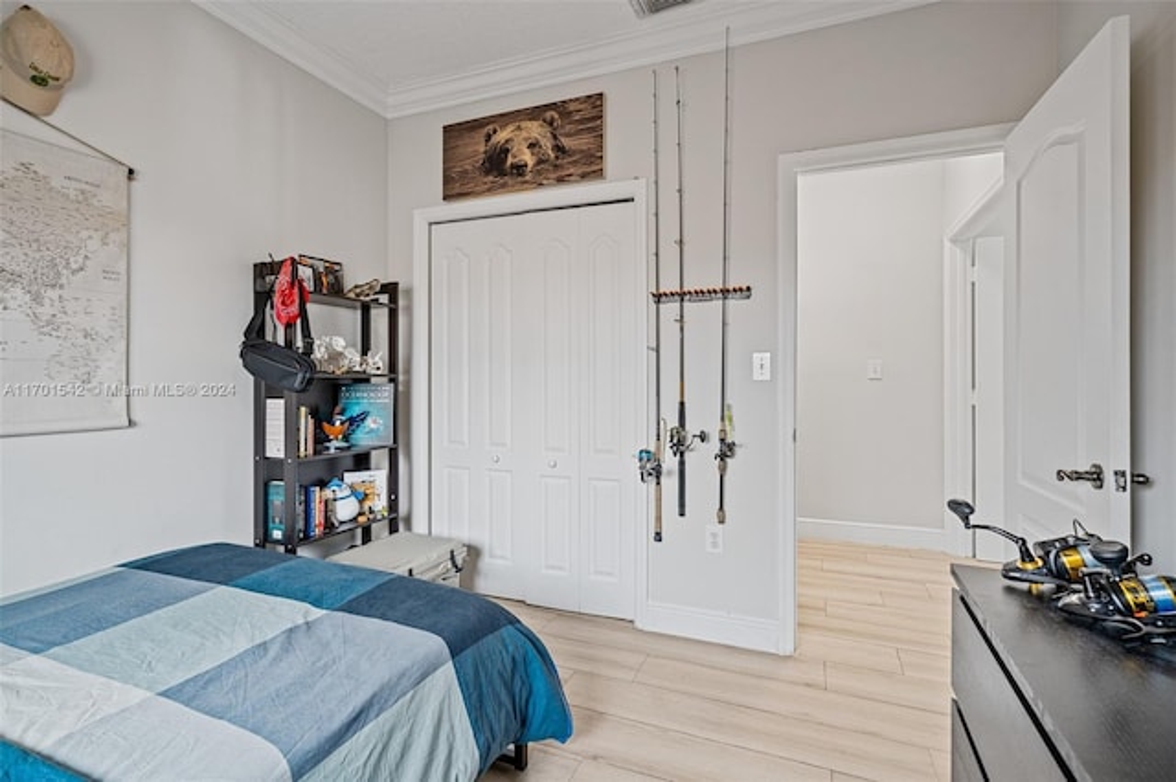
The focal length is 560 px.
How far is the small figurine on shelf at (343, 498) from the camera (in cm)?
258.0
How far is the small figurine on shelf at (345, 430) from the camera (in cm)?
266.4
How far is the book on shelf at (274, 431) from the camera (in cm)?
237.9
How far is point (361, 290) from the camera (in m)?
2.762
